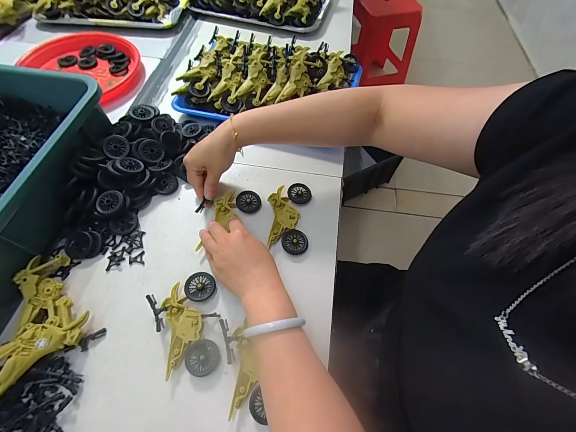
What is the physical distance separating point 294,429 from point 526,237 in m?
0.221

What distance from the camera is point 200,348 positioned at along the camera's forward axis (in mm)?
319

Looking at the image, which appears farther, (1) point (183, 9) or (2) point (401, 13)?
(2) point (401, 13)

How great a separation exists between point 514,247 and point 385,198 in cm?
127.2

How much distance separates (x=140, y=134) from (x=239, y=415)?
42.2cm

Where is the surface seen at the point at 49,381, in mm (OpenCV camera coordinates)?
(-262, 181, 295)

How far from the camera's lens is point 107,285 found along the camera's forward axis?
0.360 meters

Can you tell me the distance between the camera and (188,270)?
378 millimetres

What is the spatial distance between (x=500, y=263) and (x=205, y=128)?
465 mm

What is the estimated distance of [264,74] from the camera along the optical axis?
1.609 ft

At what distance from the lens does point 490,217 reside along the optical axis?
8.57 inches

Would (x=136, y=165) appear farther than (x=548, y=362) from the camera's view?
Yes

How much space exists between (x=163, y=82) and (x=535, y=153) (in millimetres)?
628

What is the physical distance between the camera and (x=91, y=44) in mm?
595

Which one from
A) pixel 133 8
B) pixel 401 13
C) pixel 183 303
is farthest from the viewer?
pixel 401 13

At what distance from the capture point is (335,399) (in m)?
0.230

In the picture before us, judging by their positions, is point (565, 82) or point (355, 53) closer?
point (565, 82)

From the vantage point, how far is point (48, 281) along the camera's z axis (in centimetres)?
34.0

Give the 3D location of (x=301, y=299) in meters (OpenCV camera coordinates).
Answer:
(0.018, 0.111, 0.360)

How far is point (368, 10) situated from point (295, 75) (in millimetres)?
1251

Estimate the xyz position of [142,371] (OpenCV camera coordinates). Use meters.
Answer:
(-0.170, 0.182, 0.314)

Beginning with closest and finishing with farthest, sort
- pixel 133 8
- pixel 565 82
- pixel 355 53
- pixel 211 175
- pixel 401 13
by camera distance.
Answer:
pixel 565 82, pixel 211 175, pixel 133 8, pixel 401 13, pixel 355 53

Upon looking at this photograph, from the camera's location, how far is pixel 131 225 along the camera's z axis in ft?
1.310
